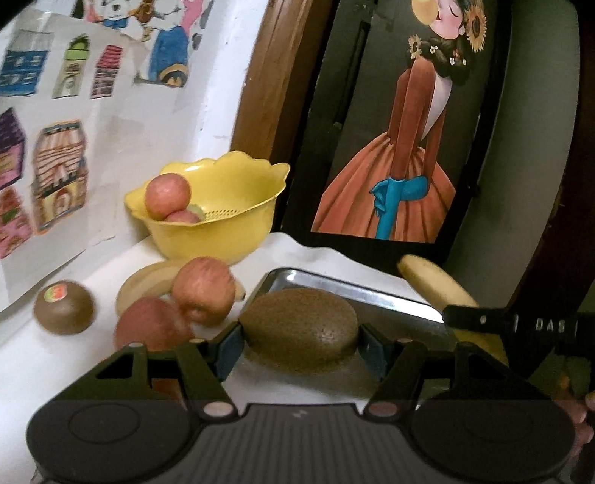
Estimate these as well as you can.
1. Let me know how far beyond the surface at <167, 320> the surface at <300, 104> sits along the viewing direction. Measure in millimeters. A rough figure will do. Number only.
429
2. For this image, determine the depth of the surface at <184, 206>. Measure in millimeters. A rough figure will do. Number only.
357
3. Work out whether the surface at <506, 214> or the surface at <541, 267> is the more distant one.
surface at <506, 214>
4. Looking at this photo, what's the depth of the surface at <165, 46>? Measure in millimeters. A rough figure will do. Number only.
281
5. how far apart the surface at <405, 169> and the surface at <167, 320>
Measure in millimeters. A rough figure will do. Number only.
846
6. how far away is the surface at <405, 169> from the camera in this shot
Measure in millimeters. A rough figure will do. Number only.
842
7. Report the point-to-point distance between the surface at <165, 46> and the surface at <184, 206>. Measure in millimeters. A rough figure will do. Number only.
234
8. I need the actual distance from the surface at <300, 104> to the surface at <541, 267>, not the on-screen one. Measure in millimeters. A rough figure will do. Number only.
872
